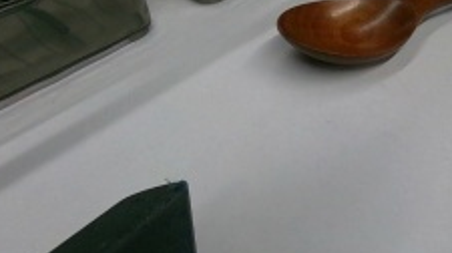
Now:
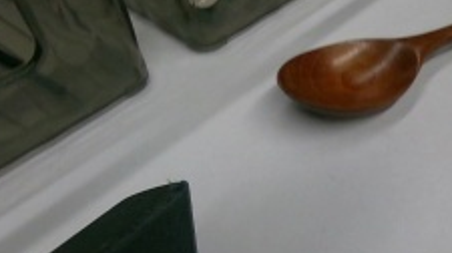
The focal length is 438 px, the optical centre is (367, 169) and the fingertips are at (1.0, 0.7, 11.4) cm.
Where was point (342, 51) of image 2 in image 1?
[341, 5]
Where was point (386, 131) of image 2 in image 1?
[384, 81]
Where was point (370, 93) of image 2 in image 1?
[368, 45]
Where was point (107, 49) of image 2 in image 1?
out of view
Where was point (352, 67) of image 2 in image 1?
[351, 21]
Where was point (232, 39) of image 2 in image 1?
out of view
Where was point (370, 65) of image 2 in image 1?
[368, 19]
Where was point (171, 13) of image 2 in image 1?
out of view
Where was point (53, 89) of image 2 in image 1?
[56, 27]
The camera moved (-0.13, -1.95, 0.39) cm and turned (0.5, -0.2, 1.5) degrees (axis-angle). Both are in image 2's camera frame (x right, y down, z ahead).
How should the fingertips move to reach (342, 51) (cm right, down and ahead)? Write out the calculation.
Same point in image 1: (341, 5)
Lens distortion: small
Without the rotation = (341, 5) rotated by (-0.5, 0.2, -1.5) degrees = (338, 10)
Shift in y = 10 - 51 = -41 px
Pixels from centre = 10 - 169 = -159 px
Depth = (focal length * move down - pixels from centre * move ahead) / shift = (438 * (-1.95) - (-159) * 0.39) / (-41) = (-854.1 - (-62.01)) / (-41) = -792.09 / (-41) = 19.3 cm
Right of the camera = (x - centre x) * depth / focal length = (342 - 367) * 19.3 / 438 = -1.1 cm
Down from the camera = (y - centre y) * depth / focal length = (51 - 169) * 19.3 / 438 = -5.2 cm
Offset = (right, down, depth) - fingertips = (-1.1, -5.2, 19.3) - (1.0, 0.7, 11.4) = (-2.1, -5.9, 7.9) cm
Would closing now pinch that exact spot? no
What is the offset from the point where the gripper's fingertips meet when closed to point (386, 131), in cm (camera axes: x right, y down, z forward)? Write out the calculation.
Same point in image 1: (384, 81)
Lens distortion: small
Without the rotation = (384, 81) rotated by (-0.5, 0.2, -1.5) degrees = (383, 85)
Shift in y = 85 - 131 = -46 px
Pixels from centre = 85 - 169 = -84 px
Depth = (focal length * move down - pixels from centre * move ahead) / shift = (438 * (-1.95) - (-84) * 0.39) / (-46) = (-854.1 - (-32.76)) / (-46) = -821.34 / (-46) = 17.9 cm
Right of the camera = (x - centre x) * depth / focal length = (386 - 367) * 17.9 / 438 = 0.8 cm
Down from the camera = (y - centre y) * depth / focal length = (131 - 169) * 17.9 / 438 = -1.6 cm
Offset = (right, down, depth) - fingertips = (0.8, -1.6, 17.9) - (1.0, 0.7, 11.4) = (-0.2, -2.3, 6.5) cm
Would closing now pinch that exact spot? no
